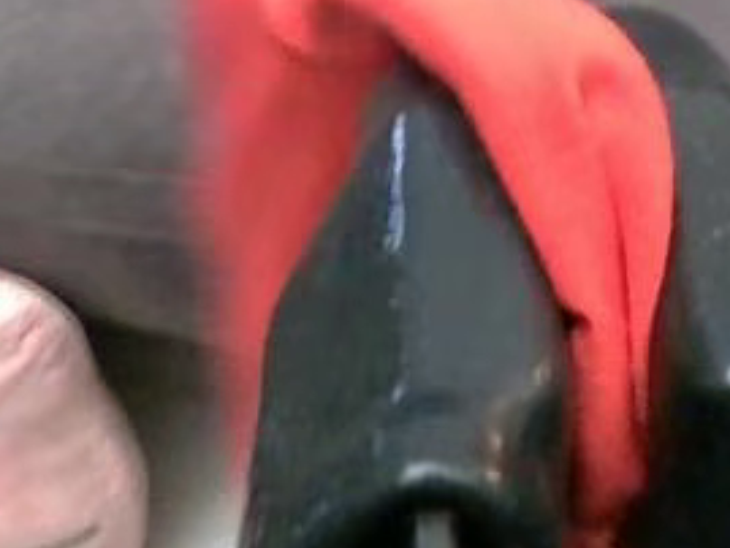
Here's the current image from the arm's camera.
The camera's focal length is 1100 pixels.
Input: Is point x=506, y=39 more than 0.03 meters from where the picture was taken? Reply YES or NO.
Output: YES
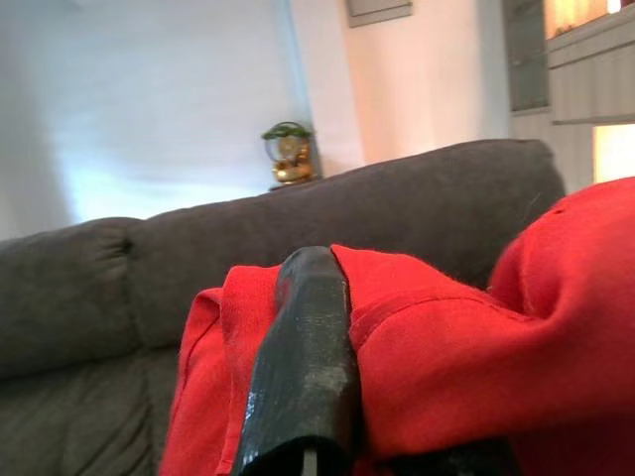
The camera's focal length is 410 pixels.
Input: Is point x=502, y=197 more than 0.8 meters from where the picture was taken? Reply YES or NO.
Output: NO
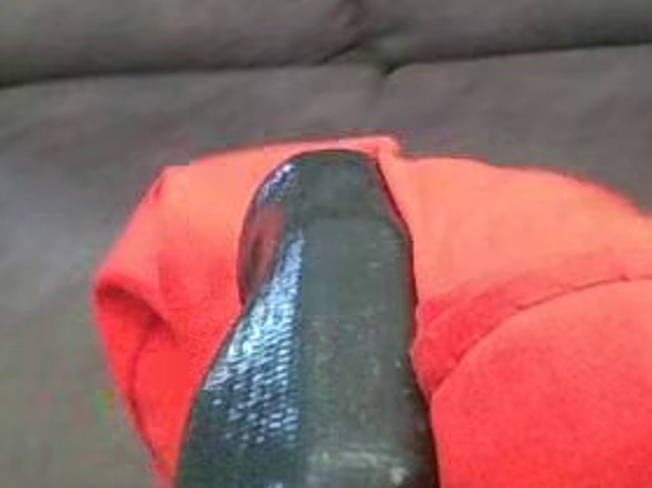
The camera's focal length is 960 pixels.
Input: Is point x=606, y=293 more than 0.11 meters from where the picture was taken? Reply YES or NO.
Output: NO
